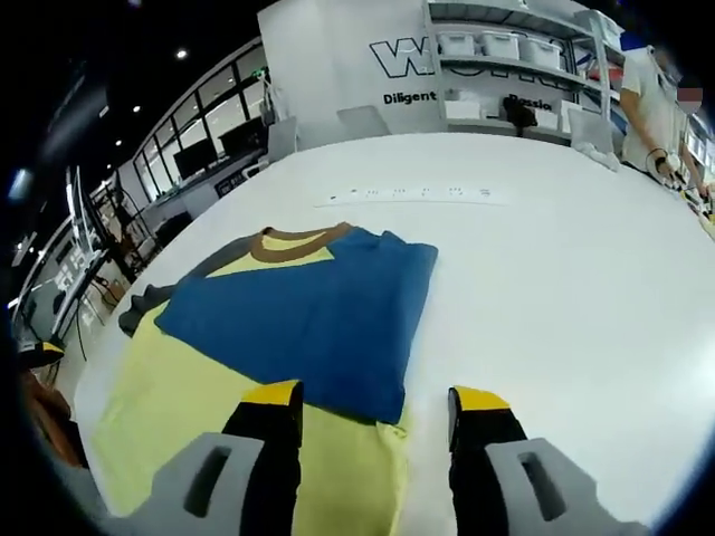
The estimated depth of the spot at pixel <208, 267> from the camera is 27.2 centimeters.
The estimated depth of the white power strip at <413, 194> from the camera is 31.5 centimeters.
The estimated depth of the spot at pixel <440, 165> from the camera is 40.0 centimeters.
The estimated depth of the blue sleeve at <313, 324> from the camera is 16.9 centimeters.
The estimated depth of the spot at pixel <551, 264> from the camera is 17.1 centimeters.
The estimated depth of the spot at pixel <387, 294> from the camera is 17.6 centimeters.
